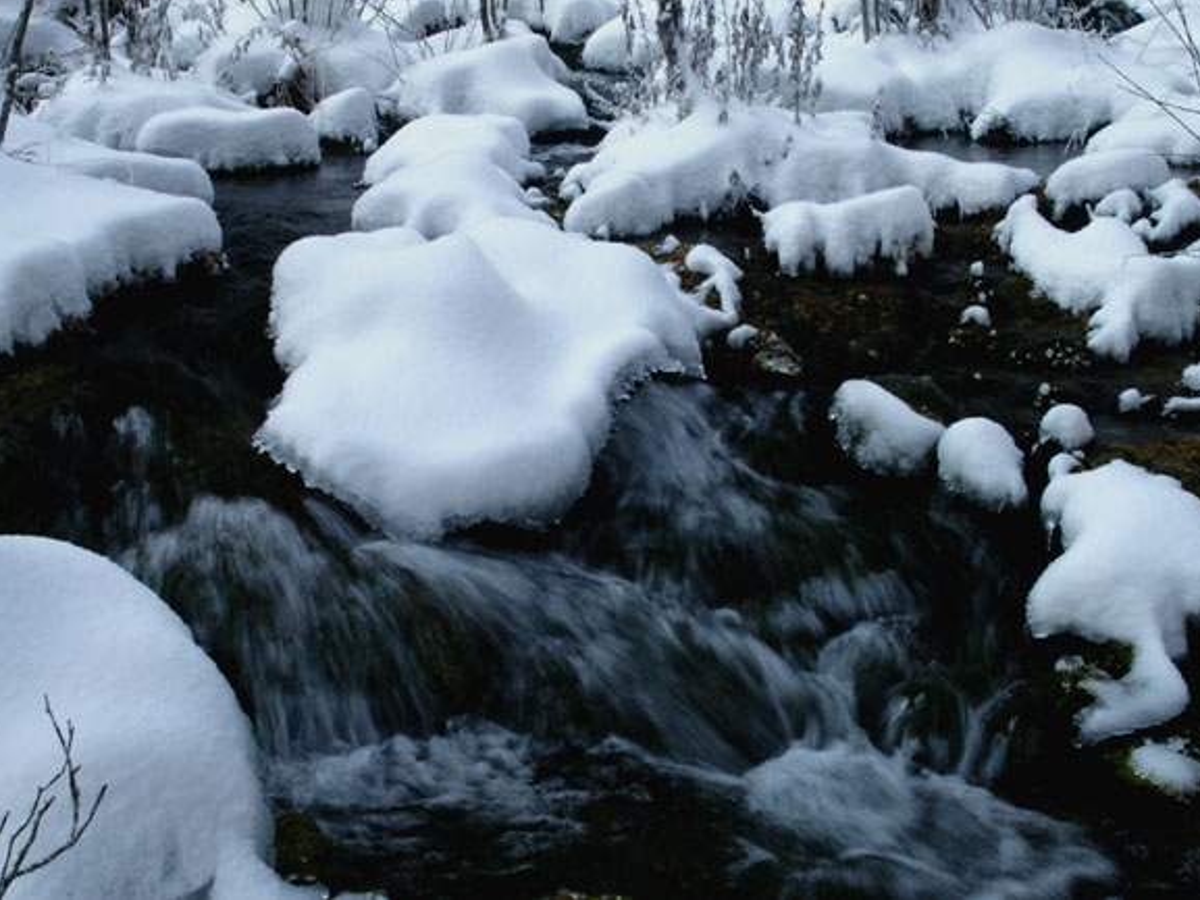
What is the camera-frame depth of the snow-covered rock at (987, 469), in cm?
329.7
